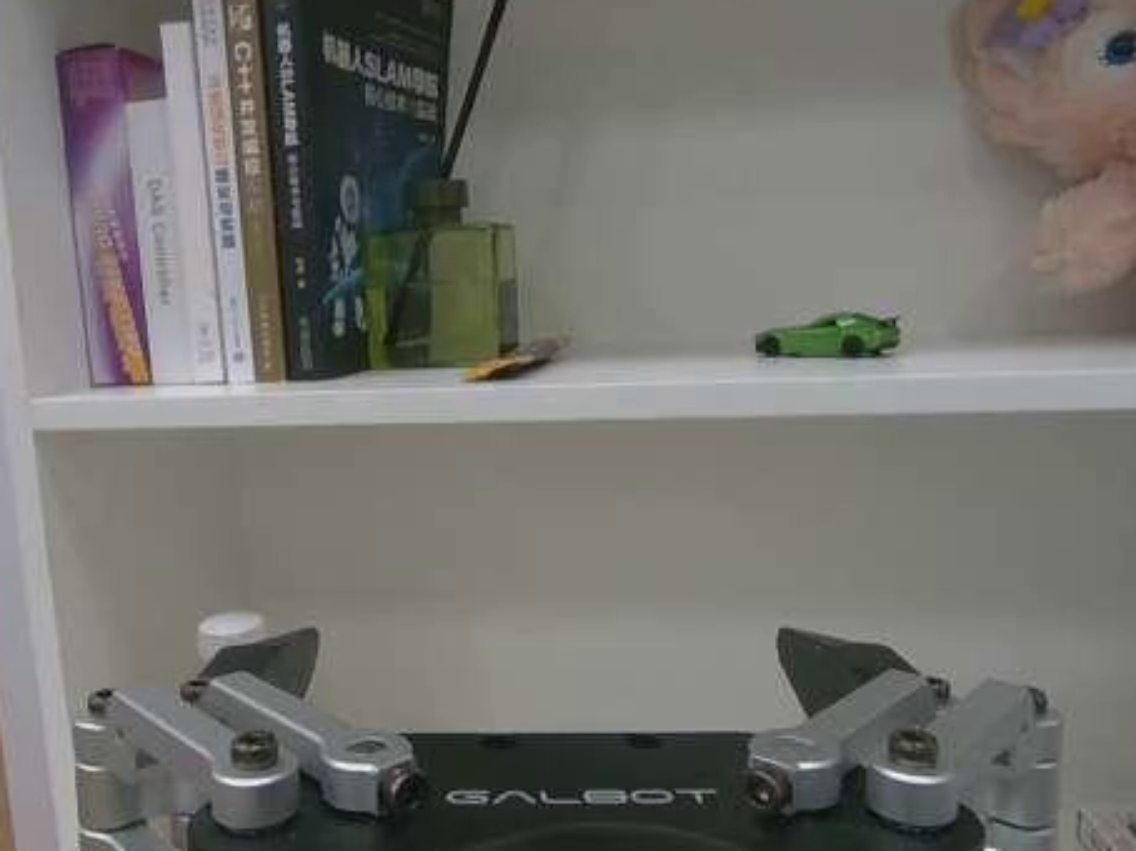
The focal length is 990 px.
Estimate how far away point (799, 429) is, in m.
0.712
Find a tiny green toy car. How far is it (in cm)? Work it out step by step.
Location: (826, 334)
Edge pixels: (759, 335), (899, 335)
Span in the image = 899 − 759 = 140 px
Physical span ≈ 7.8 cm
Distance from the camera = focal length × physical span ÷ span in the image = 990 × 7.8 ÷ 140 = 55.2 cm
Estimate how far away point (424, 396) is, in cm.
51.7
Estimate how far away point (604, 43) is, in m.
0.700
